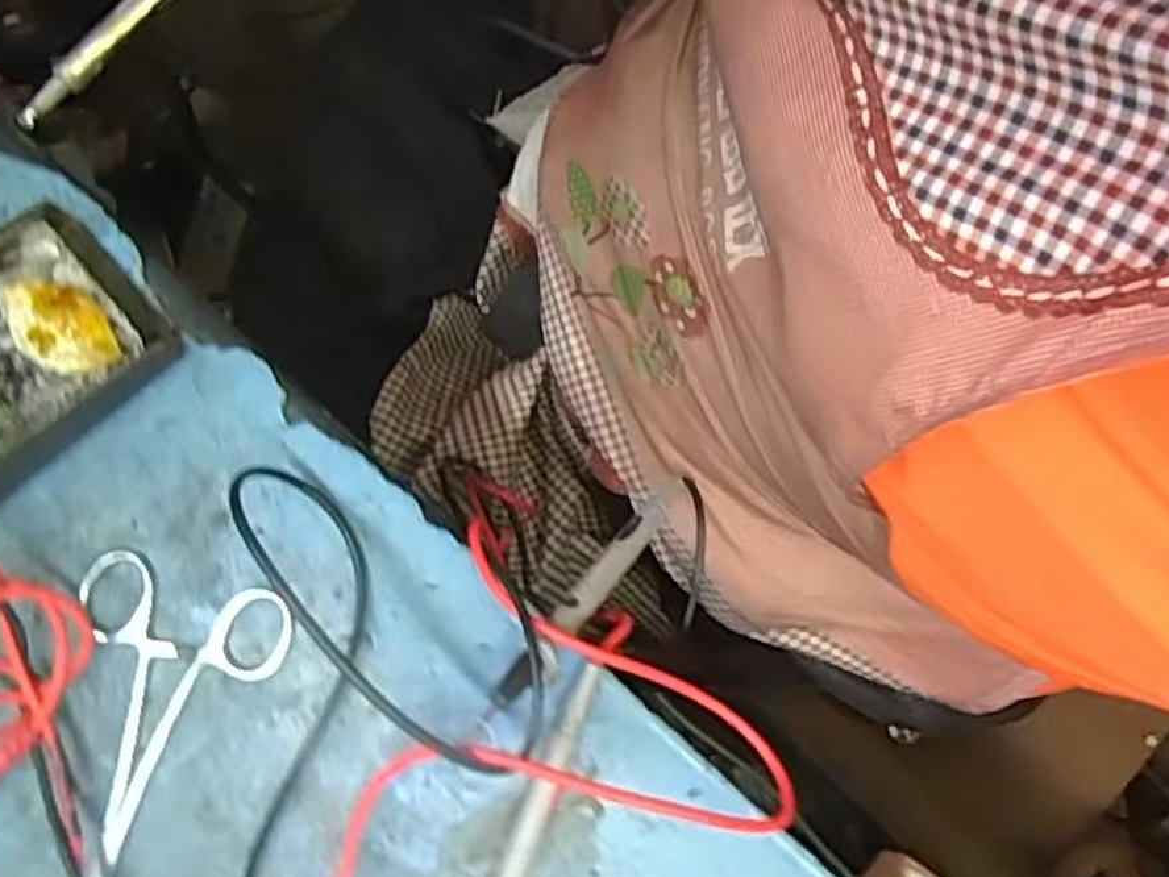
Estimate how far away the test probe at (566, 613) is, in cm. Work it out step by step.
Edge pixels: (505, 489), (505, 714)
True span ≈ 7.9 cm
Apparent span = 714 - 489 = 225 px
Focal length ≈ 960 px
Distance = focal length × true span / apparent span = 960 × 7.9 / 225 = 33.7 cm
